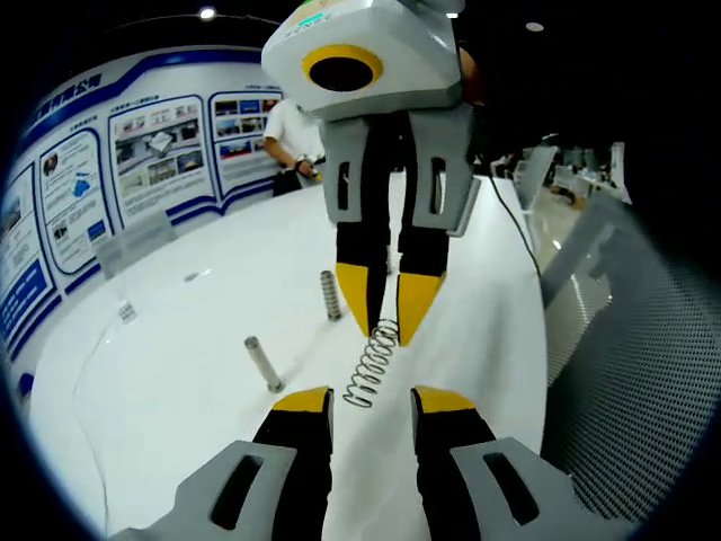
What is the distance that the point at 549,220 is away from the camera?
271.0 cm

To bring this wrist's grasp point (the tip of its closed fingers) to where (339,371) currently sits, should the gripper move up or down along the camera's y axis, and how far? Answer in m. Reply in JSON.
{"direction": "down", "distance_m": 0.027}

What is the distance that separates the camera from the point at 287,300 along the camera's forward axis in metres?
0.31

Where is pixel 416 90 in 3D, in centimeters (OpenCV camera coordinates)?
(1.9, -7.4, 7.2)

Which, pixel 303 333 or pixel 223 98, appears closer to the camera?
pixel 303 333

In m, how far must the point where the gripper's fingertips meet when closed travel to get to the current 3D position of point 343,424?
0.07

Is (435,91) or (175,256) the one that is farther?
(175,256)

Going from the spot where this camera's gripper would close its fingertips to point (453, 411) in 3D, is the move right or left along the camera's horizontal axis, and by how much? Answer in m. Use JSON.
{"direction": "right", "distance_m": 0.029}

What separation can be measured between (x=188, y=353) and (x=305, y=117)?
5.269 feet

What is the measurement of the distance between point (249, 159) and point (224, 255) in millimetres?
2089

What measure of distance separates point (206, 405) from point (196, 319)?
0.17 m

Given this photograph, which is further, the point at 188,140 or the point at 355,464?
the point at 188,140

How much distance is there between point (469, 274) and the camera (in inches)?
12.84

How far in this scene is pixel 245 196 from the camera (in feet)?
6.94

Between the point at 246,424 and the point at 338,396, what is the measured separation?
0.280 feet

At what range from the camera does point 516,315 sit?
0.780ft

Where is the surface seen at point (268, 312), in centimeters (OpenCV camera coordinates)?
(-12.8, 4.7, 29.0)

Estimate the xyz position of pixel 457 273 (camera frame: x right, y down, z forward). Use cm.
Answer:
(13.2, -0.5, 33.2)

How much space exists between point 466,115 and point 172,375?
345 mm

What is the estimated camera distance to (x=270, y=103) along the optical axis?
196.4 centimetres

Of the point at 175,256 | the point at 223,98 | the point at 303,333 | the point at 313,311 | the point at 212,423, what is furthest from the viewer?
the point at 223,98

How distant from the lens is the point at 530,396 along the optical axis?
148mm

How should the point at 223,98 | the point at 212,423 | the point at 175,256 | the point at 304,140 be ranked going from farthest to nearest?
the point at 223,98
the point at 304,140
the point at 175,256
the point at 212,423

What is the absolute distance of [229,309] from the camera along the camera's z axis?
0.30 meters

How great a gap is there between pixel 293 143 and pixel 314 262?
134.7cm

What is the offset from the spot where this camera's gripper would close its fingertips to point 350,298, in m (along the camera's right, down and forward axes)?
(-0.013, -0.047, 0.017)

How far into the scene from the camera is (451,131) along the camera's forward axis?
8.8 centimetres
